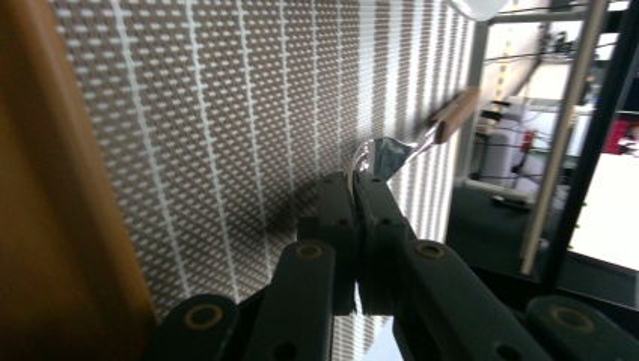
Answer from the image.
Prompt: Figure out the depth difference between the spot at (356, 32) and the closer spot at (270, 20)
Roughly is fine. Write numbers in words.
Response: One inch

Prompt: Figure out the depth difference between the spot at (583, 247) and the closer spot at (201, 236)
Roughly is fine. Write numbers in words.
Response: Seventy-eight inches

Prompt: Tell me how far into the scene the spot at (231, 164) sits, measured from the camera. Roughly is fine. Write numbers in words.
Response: Three inches

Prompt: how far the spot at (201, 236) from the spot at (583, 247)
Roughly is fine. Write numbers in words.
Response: One hundred five inches

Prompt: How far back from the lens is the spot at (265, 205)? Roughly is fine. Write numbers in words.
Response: Four inches

